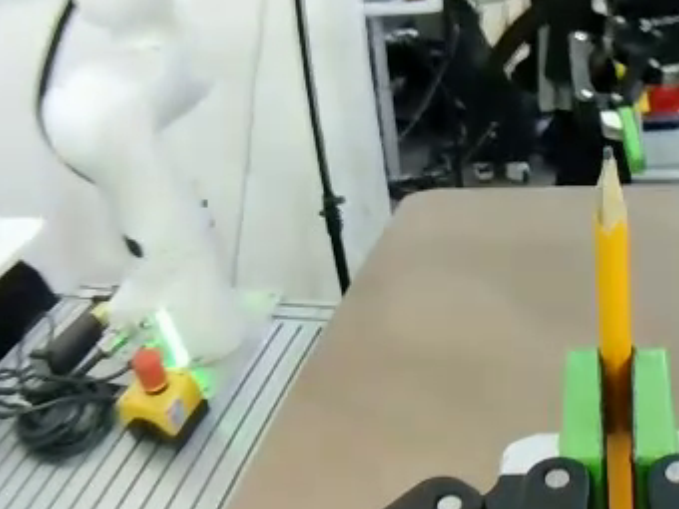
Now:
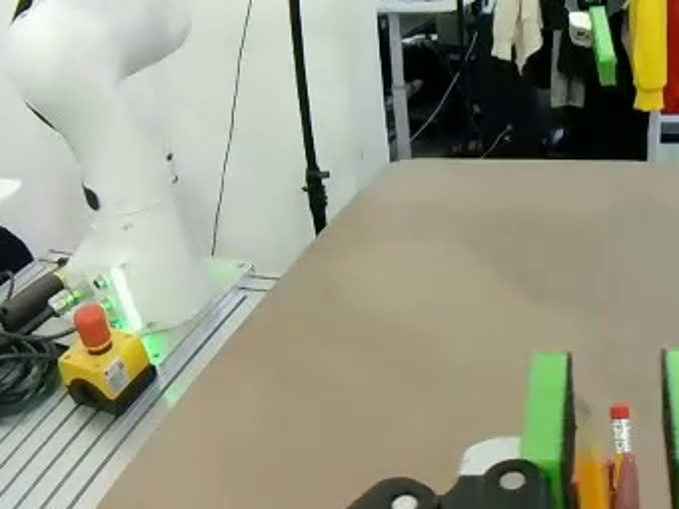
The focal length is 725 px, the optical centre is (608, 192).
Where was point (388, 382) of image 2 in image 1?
[446, 412]
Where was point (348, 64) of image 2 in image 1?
[341, 79]
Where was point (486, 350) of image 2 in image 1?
[526, 378]
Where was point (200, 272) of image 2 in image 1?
[235, 305]
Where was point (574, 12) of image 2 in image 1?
[605, 112]
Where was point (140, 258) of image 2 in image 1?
[184, 300]
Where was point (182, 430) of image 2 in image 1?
[270, 469]
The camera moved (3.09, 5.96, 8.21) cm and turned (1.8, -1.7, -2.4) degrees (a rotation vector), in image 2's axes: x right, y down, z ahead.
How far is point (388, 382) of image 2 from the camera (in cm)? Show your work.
In image 1: (446, 412)
Lens distortion: too large to triangulate
Depth ≈ 48.0 cm
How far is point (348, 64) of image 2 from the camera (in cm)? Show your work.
In image 1: (341, 79)
Lens distortion: too large to triangulate
Depth ≈ 179.2 cm
